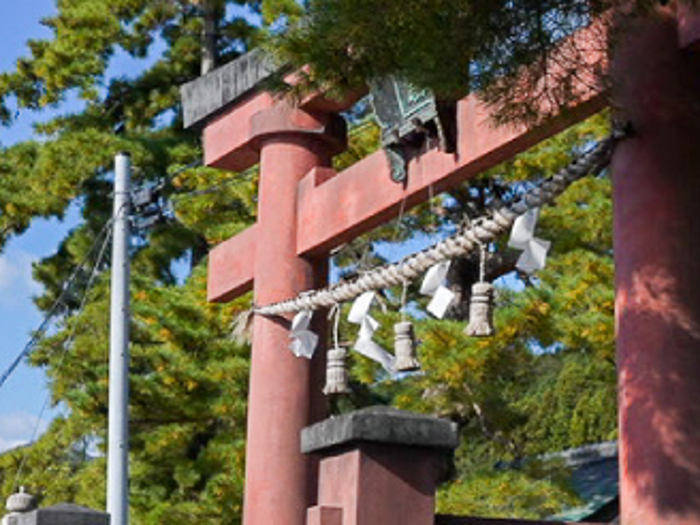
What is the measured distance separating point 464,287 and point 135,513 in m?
9.70

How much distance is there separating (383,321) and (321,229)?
5.75 metres

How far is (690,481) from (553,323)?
26.0 feet

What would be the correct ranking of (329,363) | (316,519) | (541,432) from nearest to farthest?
1. (316,519)
2. (329,363)
3. (541,432)

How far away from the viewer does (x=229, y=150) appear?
10.3m

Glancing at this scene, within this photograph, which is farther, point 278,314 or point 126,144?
point 126,144

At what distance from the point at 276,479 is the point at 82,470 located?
511 inches

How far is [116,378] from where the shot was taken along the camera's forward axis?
14506 millimetres

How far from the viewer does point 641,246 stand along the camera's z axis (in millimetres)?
6466

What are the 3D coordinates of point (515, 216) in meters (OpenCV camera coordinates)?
(0.82, -0.23, 7.25)

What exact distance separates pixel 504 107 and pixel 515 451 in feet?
34.7

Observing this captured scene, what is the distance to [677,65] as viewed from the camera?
6.67 meters

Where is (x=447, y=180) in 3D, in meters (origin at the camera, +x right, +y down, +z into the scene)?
(0.52, -0.44, 7.88)

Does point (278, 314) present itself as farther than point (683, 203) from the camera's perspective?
Yes

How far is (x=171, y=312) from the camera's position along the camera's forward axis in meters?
16.7

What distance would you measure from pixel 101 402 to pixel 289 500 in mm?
9693

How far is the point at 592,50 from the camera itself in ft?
22.4

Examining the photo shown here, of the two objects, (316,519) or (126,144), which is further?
(126,144)

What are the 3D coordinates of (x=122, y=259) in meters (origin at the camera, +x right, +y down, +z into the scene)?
(-2.30, -0.02, 15.25)

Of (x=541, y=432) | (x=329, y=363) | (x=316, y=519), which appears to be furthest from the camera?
(x=541, y=432)

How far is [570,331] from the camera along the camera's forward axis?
45.2 ft

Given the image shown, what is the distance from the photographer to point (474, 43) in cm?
602

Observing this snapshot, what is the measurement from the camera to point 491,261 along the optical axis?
8159 mm
